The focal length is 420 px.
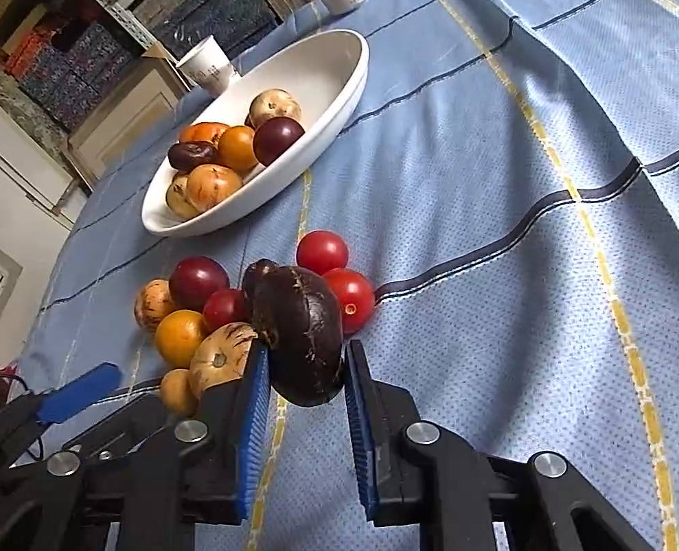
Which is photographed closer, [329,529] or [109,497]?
[109,497]

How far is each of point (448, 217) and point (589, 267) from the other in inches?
3.10

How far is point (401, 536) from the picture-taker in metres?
0.123

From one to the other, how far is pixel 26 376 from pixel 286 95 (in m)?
0.467

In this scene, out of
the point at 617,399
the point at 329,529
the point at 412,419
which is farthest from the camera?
the point at 329,529

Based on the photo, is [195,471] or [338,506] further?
[338,506]

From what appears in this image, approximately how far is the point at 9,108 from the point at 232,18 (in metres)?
1.017

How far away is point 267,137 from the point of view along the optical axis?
28.0 centimetres

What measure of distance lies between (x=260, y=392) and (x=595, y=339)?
0.367ft

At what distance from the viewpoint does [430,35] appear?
0.321 meters

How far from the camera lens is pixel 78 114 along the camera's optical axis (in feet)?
4.750

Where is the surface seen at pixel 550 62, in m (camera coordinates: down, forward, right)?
(-0.122, 0.203, 0.127)

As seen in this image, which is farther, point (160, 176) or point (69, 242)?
point (69, 242)

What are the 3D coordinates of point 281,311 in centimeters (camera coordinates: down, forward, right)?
(1.0, 11.3, -1.5)

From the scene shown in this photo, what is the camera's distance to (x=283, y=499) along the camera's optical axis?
0.519ft

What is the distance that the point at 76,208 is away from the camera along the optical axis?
1497mm

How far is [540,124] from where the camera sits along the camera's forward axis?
0.190 metres

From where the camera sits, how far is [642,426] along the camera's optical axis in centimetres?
10.2

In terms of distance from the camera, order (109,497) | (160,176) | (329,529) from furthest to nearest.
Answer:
(160,176)
(329,529)
(109,497)

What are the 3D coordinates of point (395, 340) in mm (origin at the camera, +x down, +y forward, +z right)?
(28, 181, 24)

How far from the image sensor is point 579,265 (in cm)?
14.3

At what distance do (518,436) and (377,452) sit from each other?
0.072 meters

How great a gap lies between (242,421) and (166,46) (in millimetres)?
1559
